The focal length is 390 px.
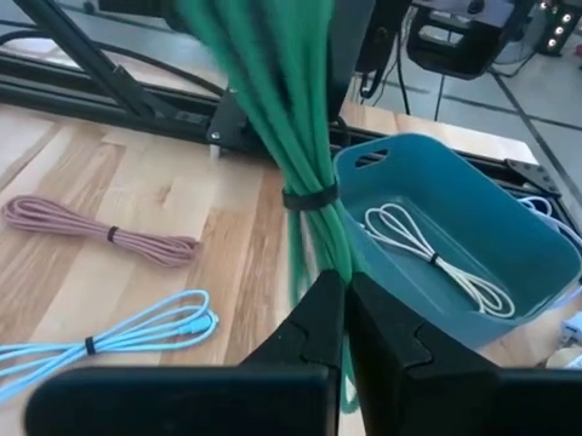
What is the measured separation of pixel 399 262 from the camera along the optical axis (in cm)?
38.1

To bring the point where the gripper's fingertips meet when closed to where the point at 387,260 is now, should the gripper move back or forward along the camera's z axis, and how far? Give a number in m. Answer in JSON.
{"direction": "forward", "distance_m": 0.205}

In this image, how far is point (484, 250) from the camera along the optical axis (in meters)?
0.38

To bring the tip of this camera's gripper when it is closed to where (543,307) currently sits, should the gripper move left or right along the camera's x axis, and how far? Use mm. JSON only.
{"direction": "right", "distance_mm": 165}

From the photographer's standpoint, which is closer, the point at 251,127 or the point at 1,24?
the point at 251,127

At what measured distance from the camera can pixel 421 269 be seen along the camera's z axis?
378mm

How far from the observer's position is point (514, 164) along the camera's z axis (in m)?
0.52

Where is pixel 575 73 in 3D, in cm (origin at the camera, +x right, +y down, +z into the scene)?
(294.9, -150.3, 394.6)

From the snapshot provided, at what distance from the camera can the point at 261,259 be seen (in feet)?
1.16

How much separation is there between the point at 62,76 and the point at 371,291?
19.90 inches

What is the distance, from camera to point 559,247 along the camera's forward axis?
0.33 meters

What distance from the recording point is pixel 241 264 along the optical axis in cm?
34.6

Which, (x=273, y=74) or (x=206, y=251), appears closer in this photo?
(x=273, y=74)

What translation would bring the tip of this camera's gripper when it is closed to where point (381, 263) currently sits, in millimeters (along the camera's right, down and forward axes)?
(59, 18, 213)

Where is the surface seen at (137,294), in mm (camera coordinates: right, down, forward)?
(-118, 59, 308)

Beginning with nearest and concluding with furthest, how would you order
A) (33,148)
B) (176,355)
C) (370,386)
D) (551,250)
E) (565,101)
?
(370,386) → (176,355) → (551,250) → (33,148) → (565,101)

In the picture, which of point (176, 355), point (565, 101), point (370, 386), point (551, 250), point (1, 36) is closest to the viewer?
point (370, 386)

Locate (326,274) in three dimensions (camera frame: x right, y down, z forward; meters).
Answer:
(0.009, 0.015, 0.102)

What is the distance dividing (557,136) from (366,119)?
2955 mm

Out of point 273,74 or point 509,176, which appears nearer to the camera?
point 273,74

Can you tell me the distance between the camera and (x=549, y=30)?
4001mm

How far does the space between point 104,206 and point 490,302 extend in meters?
0.37

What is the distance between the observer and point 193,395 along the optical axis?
36 millimetres

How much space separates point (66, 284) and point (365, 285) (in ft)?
0.93

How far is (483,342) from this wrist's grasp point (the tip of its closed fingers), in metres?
0.24

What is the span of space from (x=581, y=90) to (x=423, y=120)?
407.9 cm

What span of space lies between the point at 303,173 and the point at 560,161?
306.3cm
